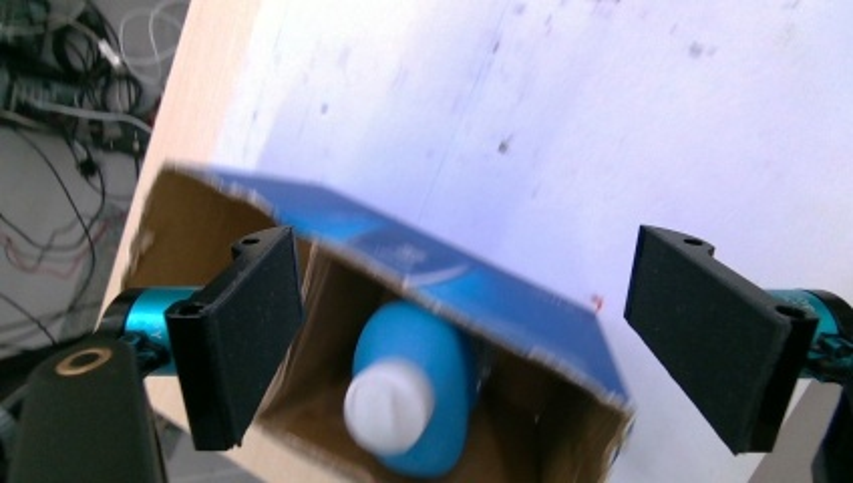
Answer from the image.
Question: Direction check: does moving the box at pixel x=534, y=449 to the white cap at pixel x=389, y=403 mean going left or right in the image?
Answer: left

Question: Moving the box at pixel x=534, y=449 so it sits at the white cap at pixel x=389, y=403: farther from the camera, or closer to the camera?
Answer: closer

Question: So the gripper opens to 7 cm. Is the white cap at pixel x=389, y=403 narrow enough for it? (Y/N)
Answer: Y

